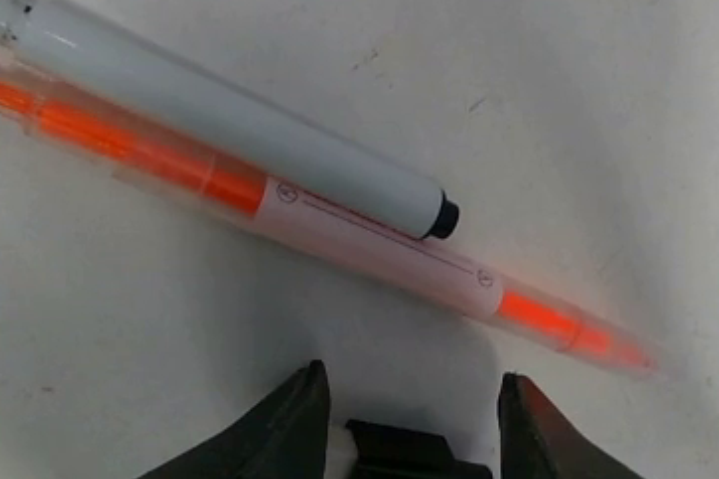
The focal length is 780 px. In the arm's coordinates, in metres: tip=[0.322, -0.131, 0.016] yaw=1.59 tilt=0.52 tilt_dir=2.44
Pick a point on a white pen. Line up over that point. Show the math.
White pen: at (52, 34)
Spot straight below the gripper: (401, 364)
Error right in the picture ≈ -0.050 m
Error up in the picture ≈ 0.066 m
Picture right, in the arm's axes = (cos(yaw), sin(yaw)) = (cos(1.59), sin(1.59)) = (-0.019, 1.000)
Picture up, in the arm's axes = (-sin(yaw), cos(yaw)) = (-1.000, -0.019)
Move = error right × picture right + error up × picture up = -0.050 × (-0.019, 1.000) + 0.066 × (-1.000, -0.019) = (-0.065, -0.051) m
Goal = tip + move = (0.322, -0.131) + (-0.065, -0.051) = (0.257, -0.182) m
Length of the move = √((-0.065)² + (-0.051)²) = 0.083 m
Lined up before moving (within 0.02 m)? 0.083 ≥ 0.02, so no
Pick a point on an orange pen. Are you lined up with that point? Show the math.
Orange pen: at (269, 207)
Spot straight below the gripper: (401, 364)
Error right in the picture ≈ -0.023 m
Error up in the picture ≈ 0.039 m
Picture right, in the arm's axes = (cos(yaw), sin(yaw)) = (cos(1.59), sin(1.59)) = (-0.019, 1.000)
Picture up, in the arm's axes = (-sin(yaw), cos(yaw)) = (-1.000, -0.019)
Move = error right × picture right + error up × picture up = -0.023 × (-0.019, 1.000) + 0.039 × (-1.000, -0.019) = (-0.039, -0.024) m
Goal = tip + move = (0.322, -0.131) + (-0.039, -0.024) = (0.283, -0.155) m
Length of the move = √((-0.039)² + (-0.024)²) = 0.046 m
Lined up (within 0.02 m)? 0.046 ≥ 0.02, so no
